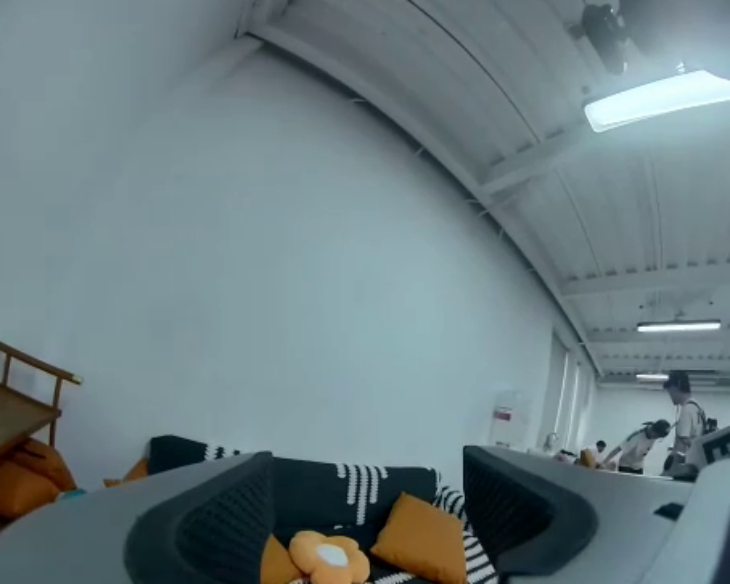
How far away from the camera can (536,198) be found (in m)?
1.598

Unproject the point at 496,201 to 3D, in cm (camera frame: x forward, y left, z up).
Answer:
(159.6, -91.7, 66.8)

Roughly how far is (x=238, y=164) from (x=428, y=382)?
1351 millimetres

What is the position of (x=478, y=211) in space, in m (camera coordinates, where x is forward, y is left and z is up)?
(1.743, -0.847, 0.632)

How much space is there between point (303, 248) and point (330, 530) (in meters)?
1.129

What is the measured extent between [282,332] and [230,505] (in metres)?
0.878

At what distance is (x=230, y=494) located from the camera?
4.8cm

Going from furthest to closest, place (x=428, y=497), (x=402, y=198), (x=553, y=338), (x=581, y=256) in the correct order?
1. (x=553, y=338)
2. (x=581, y=256)
3. (x=402, y=198)
4. (x=428, y=497)

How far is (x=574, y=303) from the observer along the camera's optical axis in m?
2.459

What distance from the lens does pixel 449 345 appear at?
134.7 centimetres

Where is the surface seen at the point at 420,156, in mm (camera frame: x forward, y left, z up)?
(1520, -353, 898)

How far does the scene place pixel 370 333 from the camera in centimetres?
108.0

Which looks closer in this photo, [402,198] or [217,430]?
[217,430]

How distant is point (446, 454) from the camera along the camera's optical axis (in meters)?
1.191

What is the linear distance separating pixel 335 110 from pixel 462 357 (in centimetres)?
161.0

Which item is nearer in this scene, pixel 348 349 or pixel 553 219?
pixel 348 349

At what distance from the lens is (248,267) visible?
33.77 inches

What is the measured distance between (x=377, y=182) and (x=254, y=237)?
712 mm

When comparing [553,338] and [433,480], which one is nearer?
[433,480]

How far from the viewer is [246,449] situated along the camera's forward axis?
0.706 metres

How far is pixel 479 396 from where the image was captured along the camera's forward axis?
1.429 metres

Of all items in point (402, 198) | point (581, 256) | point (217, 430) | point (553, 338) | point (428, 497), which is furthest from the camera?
point (553, 338)

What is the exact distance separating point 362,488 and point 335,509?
0.153 m
